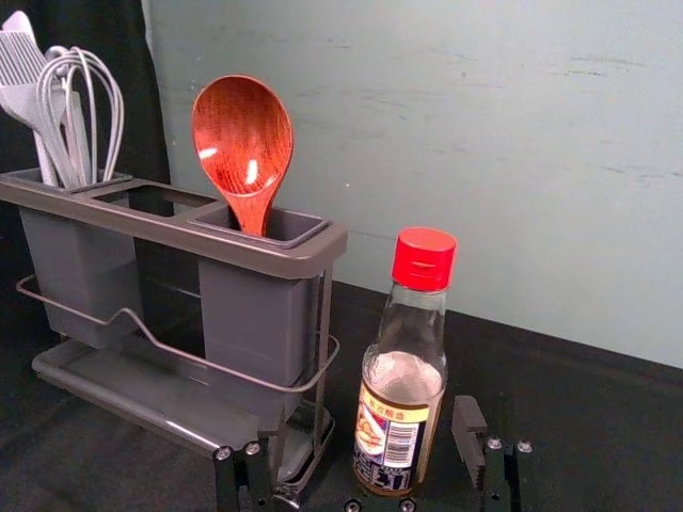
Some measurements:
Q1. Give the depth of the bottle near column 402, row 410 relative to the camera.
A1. Around 22.2 centimetres.

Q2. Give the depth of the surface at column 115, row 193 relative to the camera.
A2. Around 26.5 centimetres.

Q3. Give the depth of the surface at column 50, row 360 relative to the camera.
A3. Around 33.2 centimetres.

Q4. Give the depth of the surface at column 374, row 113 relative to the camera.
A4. Around 72.3 centimetres.

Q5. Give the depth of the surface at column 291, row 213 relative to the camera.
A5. Around 24.7 centimetres.

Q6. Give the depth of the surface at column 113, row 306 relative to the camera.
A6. Around 30.6 centimetres.

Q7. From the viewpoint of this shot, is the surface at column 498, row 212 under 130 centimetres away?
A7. yes

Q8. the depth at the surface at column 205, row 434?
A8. Close to 29.0 centimetres.

